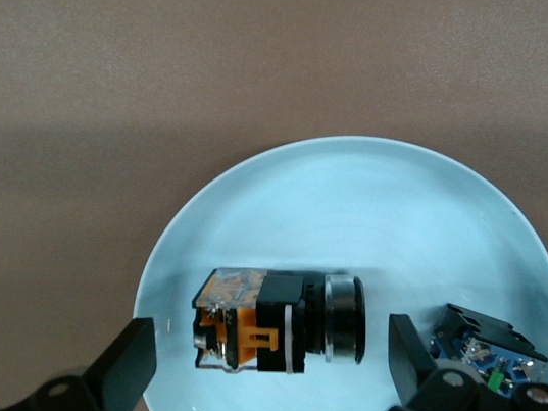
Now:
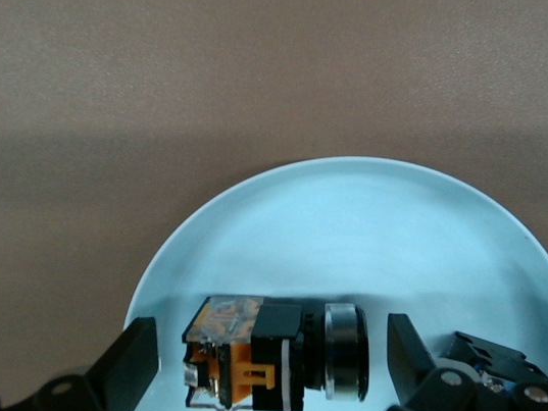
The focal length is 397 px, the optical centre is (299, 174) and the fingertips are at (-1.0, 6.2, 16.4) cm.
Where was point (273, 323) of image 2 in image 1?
[276, 292]
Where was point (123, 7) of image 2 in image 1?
out of view
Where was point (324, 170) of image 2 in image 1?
[326, 149]
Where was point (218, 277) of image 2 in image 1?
[225, 251]
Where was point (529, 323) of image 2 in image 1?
[516, 296]
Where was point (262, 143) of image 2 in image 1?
[267, 124]
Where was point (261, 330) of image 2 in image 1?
[266, 298]
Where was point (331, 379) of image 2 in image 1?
[330, 344]
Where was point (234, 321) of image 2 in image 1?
[239, 290]
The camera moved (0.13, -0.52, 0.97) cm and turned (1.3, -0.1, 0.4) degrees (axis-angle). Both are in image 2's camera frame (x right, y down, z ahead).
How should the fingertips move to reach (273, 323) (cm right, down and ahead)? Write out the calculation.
Match in image 1: (276, 292)
Lens distortion: small
Corrected for the turn = (276, 292) rotated by (-1.3, 0.1, -0.4) degrees = (277, 302)
Disparity in y = 302 - 323 = -21 px
Pixels from centre = 302 - 174 = 128 px
Depth = (focal length · move down - pixels from centre · move ahead) / disparity = (397 · (-0.52) - 128 · 0.97) / (-21) = (-206.44 - 124.16) / (-21) = -330.6 / (-21) = 15.7 cm
Right of the camera = (x - centre x) · depth / focal length = (273 - 299) · 15.7 / 397 = -1.0 cm
Down from the camera = (y - centre y) · depth / focal length = (323 - 174) · 15.7 / 397 = 5.9 cm
Offset = (right, down, depth) - fingertips = (-1.0, 5.9, 15.7) - (-1.0, 6.2, 16.4) = (0.0, -0.3, -0.7) cm
Would closing now pinch that exact spot? yes
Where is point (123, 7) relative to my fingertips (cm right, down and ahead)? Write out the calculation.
Match in image 1: out of view, so can't triangulate
Depth ≈ 15.8 cm
Right of the camera = (x - centre x) · depth / focal length = (123 - 299) · 15.8 / 397 = -7.0 cm
Down from the camera = (y - centre y) · depth / focal length = (7 - 174) · 15.8 / 397 = -6.6 cm
Offset = (right, down, depth) - fingertips = (-7.0, -6.6, 15.8) - (-1.0, 6.2, 16.4) = (-6.0, -12.8, -0.6) cm
Would closing now pinch that exact spot? no
